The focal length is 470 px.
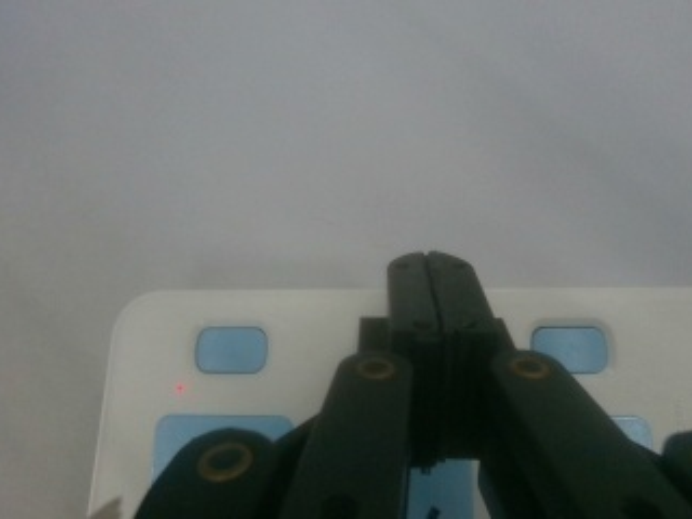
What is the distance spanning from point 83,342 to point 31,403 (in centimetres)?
2.3

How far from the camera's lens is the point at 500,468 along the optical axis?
2.64 inches

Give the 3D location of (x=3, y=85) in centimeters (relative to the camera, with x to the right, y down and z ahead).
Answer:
(-12.7, -6.5, 18.5)

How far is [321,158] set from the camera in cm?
16.4

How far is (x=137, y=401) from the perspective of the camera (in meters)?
0.121

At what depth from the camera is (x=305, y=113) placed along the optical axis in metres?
0.169

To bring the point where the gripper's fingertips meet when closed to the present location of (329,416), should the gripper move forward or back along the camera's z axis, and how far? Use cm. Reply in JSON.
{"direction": "back", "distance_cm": 5.0}

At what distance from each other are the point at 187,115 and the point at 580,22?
0.148m

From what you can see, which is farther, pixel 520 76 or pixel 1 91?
pixel 1 91

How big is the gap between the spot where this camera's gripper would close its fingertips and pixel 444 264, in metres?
0.016

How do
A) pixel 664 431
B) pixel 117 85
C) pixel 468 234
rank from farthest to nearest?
pixel 117 85 → pixel 468 234 → pixel 664 431

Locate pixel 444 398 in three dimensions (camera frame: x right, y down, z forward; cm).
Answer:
(1.7, 2.3, 7.8)

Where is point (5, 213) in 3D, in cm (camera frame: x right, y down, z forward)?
(-11.8, -1.6, 17.3)

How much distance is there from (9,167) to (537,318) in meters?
0.185

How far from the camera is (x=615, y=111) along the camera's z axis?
15.6 centimetres

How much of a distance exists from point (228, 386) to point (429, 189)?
0.289 ft

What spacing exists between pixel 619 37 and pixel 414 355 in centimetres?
15.7

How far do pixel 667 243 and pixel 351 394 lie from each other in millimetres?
132

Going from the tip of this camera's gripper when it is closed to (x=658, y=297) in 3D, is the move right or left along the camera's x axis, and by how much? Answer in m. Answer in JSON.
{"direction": "right", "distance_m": 0.061}

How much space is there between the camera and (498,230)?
151mm

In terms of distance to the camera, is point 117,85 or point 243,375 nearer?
point 243,375

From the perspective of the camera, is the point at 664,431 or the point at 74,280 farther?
the point at 74,280

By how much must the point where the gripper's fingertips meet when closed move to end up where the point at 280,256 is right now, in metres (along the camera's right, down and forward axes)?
(-0.039, -0.008, 0.046)

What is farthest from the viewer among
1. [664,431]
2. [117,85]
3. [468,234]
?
[117,85]

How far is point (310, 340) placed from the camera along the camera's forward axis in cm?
11.9

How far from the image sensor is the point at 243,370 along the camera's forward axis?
0.391ft

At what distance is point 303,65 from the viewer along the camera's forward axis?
17.3 cm
